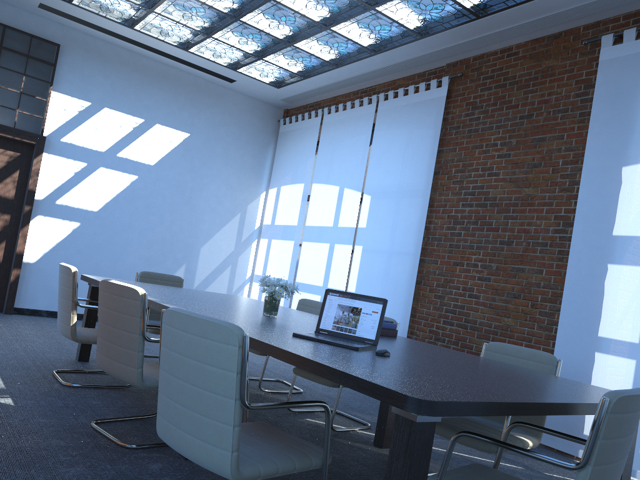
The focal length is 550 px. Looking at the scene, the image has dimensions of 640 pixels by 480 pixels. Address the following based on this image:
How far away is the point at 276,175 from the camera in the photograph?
9.42m

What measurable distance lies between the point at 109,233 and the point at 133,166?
1058 mm

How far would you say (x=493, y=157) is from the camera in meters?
5.96

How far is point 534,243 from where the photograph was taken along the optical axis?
5.40 metres

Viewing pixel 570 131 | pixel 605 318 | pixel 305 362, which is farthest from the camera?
pixel 570 131

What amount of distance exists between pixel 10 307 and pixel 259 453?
645 centimetres

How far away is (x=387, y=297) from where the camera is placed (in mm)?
6811

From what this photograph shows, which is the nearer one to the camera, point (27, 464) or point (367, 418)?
point (27, 464)

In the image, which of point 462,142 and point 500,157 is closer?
point 500,157

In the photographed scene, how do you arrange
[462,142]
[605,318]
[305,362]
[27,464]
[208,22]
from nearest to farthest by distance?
1. [305,362]
2. [27,464]
3. [605,318]
4. [462,142]
5. [208,22]

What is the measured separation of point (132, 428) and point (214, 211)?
588 cm

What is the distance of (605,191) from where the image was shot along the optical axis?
15.9 ft

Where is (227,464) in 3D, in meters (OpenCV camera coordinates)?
(-0.33, 0.73, 1.99)

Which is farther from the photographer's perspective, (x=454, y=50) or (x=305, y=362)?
(x=454, y=50)

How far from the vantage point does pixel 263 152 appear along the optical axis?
376 inches

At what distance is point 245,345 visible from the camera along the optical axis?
1944 millimetres

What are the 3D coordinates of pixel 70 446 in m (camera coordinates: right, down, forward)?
(-1.37, 1.01, 3.04)

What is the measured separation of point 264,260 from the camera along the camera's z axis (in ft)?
30.5

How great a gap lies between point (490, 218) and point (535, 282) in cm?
89

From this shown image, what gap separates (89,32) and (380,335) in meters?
6.37

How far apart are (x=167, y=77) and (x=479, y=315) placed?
589cm

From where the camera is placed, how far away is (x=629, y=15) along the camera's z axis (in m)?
5.00

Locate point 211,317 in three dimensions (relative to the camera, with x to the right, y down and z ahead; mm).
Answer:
(-403, 207, 2058)
